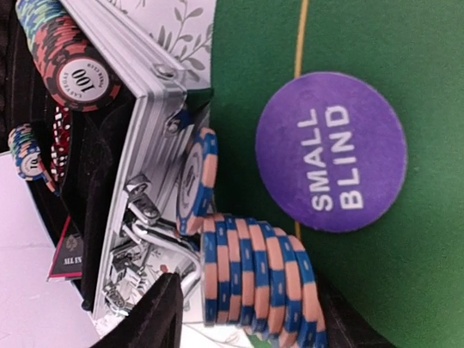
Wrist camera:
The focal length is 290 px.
In the wrist camera image, pointing straight at the purple disc at pixel (330, 141) requires the gripper to move up.
The forward distance from the fingertips along the tool axis to the purple disc at pixel (330, 141) is 0.9 cm.
The left/right gap between the gripper fingers and the purple disc at pixel (330, 141) measures 2.4 cm right.
